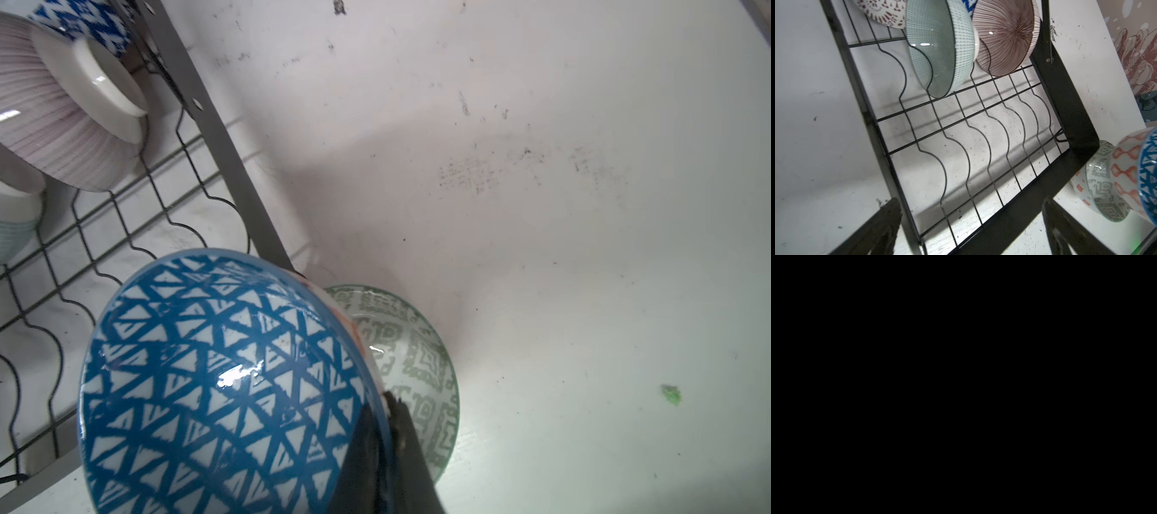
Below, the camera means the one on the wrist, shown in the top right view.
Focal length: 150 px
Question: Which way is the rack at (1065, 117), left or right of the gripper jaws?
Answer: Right.

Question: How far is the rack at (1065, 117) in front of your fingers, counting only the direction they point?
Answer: 6.7 inches.

